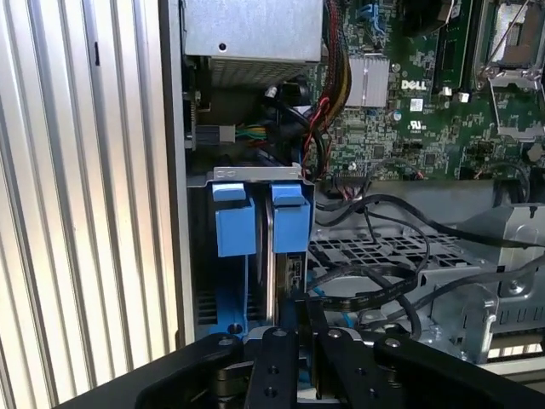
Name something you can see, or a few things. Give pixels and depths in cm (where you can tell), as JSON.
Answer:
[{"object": "black disk wire", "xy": [363, 302]}, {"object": "perforated grey cage", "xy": [392, 255], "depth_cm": 31.0}]

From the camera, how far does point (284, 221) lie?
181mm

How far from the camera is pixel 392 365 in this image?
9.1 cm

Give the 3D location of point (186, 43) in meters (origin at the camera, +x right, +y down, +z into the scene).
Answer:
(-0.036, -0.071, 0.143)

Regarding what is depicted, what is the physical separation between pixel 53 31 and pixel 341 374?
12.74 inches

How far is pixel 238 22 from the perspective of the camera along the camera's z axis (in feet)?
0.48

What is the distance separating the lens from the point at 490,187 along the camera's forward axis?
378mm

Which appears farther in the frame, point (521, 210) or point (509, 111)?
point (509, 111)

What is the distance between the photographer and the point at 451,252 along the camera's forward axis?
31.5 centimetres

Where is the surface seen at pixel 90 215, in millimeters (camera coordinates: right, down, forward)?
(-165, 6, 306)

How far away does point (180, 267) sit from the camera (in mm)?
164

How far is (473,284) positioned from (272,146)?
0.18 m

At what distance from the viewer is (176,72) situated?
5.64 inches

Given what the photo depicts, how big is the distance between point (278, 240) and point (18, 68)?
259 mm

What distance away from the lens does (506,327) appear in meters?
0.31

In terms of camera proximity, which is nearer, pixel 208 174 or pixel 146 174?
pixel 208 174

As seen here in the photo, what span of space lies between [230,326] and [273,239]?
0.09 m

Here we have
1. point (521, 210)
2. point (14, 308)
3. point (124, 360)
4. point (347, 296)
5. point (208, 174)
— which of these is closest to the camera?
point (208, 174)
